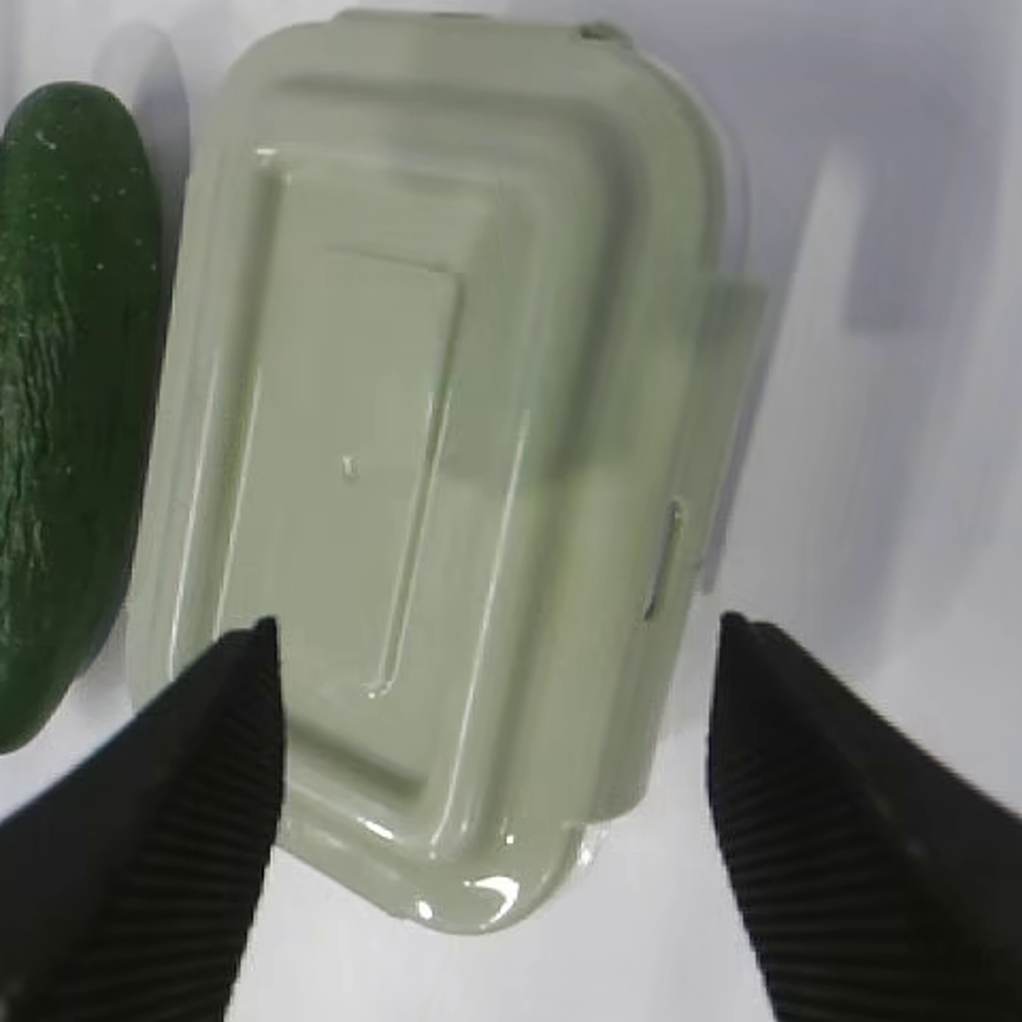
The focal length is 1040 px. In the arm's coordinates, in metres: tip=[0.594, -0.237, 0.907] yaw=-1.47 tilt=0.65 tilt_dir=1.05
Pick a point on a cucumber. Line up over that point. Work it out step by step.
Cucumber: at (73, 265)
Where the gripper would land: (609, 636)
Error right in the image: about -0.145 m
Error up in the image: about 0.066 m
Image right, in the arm's axes = (cos(yaw), sin(yaw)) = (cos(-1.47), sin(-1.47)) = (0.101, -0.995)
Image up, in the arm's axes = (-sin(yaw), cos(yaw)) = (0.995, 0.101)
Move = error right * image right + error up * image up = -0.145 * (0.101, -0.995) + 0.066 * (0.995, 0.101) = (0.051, 0.151) m
New position = tip + move = (0.594, -0.237) + (0.051, 0.151) = (0.645, -0.086) m
Distance to move = sqrt(0.051^2 + 0.151^2) = 0.159 m
Lined up before the move (within 0.02 m)? 0.159 >= 0.02, so no
